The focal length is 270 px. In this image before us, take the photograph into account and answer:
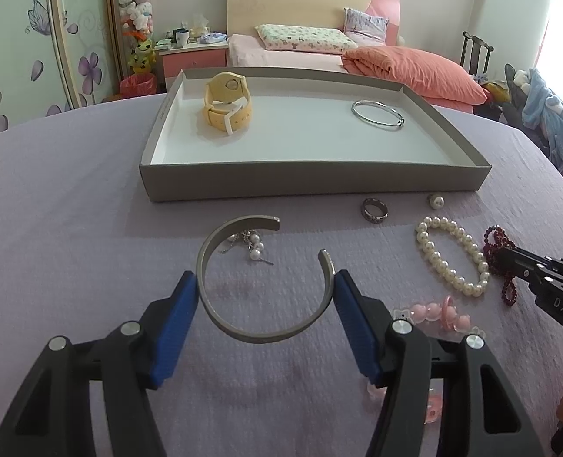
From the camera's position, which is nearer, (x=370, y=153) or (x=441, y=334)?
(x=441, y=334)

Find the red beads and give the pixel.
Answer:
[496, 237]

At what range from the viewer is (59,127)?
246 mm

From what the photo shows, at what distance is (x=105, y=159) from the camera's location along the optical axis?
0.689 feet

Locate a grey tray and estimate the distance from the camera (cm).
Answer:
(311, 183), 19.2 cm

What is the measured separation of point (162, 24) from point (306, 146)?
205.9 centimetres

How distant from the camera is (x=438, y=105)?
1.061 metres

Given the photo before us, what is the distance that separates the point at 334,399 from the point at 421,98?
1.231 ft

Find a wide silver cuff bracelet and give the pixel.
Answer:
(259, 335)

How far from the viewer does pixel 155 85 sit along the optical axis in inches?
58.76

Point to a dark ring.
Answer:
[374, 209]

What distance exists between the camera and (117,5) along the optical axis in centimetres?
109.3

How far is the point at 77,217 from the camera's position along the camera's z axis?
165 millimetres

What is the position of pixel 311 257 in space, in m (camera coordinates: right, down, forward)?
(0.019, 0.019, 0.170)

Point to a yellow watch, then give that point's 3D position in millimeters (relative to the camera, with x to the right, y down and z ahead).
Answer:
(226, 107), at (-52, -117, 236)

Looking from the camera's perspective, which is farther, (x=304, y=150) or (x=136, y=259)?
(x=304, y=150)

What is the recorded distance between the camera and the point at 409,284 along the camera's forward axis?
0.535ft

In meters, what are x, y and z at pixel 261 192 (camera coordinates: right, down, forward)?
(-0.014, -0.026, 0.191)

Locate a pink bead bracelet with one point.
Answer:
(437, 313)

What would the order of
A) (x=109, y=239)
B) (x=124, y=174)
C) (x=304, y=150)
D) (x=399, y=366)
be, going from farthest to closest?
(x=304, y=150) → (x=124, y=174) → (x=109, y=239) → (x=399, y=366)

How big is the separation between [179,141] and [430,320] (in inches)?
9.93

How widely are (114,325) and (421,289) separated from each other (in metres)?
0.194

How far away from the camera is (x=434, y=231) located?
0.196 m
